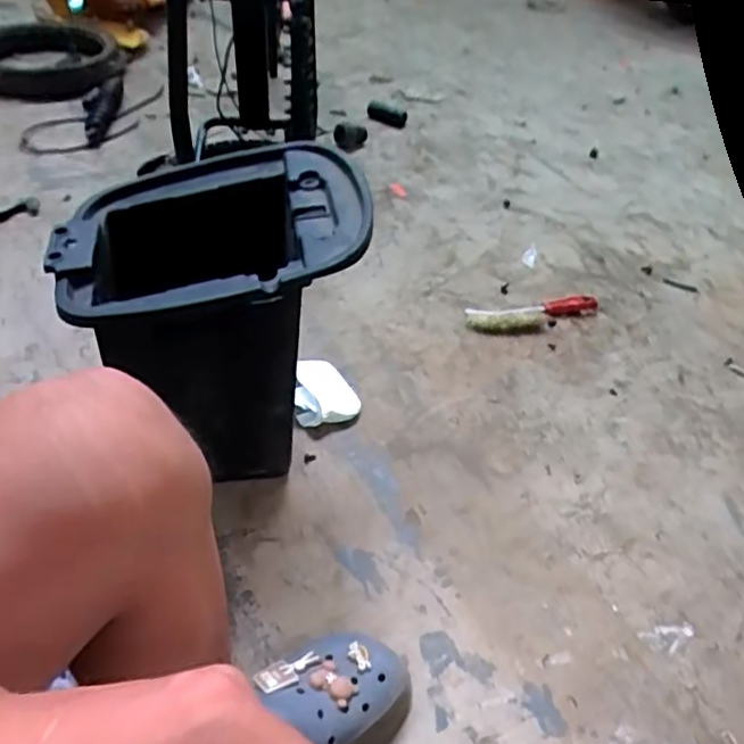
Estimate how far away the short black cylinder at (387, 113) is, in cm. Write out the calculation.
Edge pixels: (367, 108), (406, 120)
True size ≈ 9.8 cm
Size in the image = √((406 − 367)² + (120 − 108)²) = 41 px
Focal length ≈ 680 px
Depth = focal length × true size ÷ size in the image = 680 × 9.8 ÷ 41 = 162.5 cm
